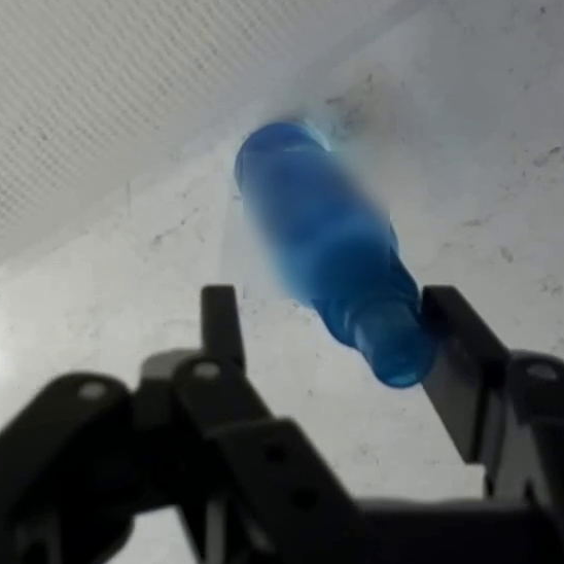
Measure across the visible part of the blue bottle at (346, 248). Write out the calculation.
Physical size ≈ 3.0 cm
Edges: (290, 292), (385, 218)
Size in pixels = √((385 - 290)² + (292 - 218)²) = 120 px
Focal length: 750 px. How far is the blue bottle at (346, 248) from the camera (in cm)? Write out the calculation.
Depth = focal length · physical size / size in pixels = 750 · 3.0 / 120 = 18.8 cm
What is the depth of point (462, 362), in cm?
14.1
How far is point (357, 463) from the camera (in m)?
0.324
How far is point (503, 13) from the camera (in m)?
0.251
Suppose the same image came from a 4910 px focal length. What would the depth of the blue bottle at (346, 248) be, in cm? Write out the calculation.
Depth = focal length · physical size / size in pixels = 4910 · 3.0 / 120 = 122.8 cm
